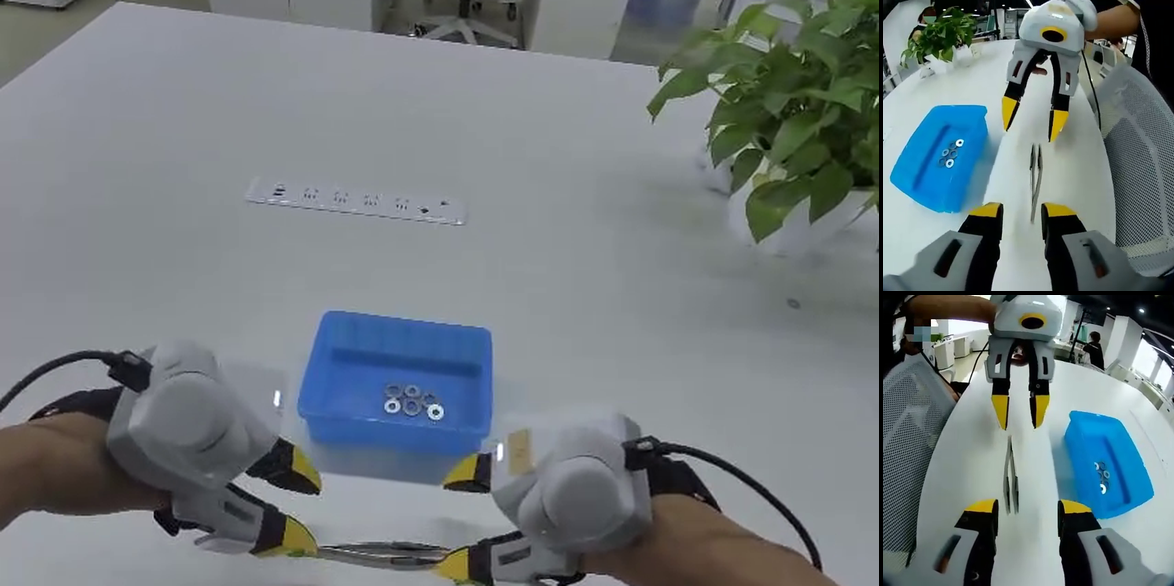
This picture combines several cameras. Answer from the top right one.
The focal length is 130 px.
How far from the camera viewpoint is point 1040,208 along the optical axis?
0.154 meters

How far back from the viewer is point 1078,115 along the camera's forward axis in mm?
273

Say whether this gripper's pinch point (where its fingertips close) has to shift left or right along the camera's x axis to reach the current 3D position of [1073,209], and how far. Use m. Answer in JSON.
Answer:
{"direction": "right", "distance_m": 0.066}

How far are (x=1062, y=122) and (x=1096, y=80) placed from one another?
110.66 inches

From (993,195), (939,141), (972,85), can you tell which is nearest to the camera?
(993,195)

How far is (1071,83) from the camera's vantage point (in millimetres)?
150

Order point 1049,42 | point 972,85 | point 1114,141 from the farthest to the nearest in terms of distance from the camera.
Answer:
point 972,85
point 1114,141
point 1049,42

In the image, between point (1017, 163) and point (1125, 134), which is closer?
point (1017, 163)

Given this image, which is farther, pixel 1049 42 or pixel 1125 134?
pixel 1125 134

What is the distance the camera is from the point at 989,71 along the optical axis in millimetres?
413

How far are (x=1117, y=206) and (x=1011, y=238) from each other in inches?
8.05

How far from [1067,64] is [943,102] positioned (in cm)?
32.8

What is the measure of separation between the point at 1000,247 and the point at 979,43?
5.883 ft

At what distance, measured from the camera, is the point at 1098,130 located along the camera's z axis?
249 mm

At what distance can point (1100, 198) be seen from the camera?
0.530 feet

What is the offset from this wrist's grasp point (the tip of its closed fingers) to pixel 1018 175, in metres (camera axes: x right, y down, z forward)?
(-0.011, -0.016, 0.065)

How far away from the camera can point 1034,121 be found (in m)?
0.250

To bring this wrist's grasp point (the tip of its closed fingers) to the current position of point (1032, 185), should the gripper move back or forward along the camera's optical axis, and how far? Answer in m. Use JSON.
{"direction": "forward", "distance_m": 0.057}

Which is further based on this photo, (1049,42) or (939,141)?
(939,141)

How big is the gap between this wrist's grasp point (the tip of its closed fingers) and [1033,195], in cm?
5.0

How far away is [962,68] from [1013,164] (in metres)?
0.564

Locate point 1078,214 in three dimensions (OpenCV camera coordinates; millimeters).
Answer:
(70, 94, 149)

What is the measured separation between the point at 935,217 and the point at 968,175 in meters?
0.086

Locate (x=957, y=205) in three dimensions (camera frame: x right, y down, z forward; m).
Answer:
(-0.090, 0.078, 0.133)

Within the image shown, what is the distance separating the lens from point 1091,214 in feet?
0.483

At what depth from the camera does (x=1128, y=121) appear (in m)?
0.231

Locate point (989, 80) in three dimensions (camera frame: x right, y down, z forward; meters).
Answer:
(-0.121, -0.207, 0.360)
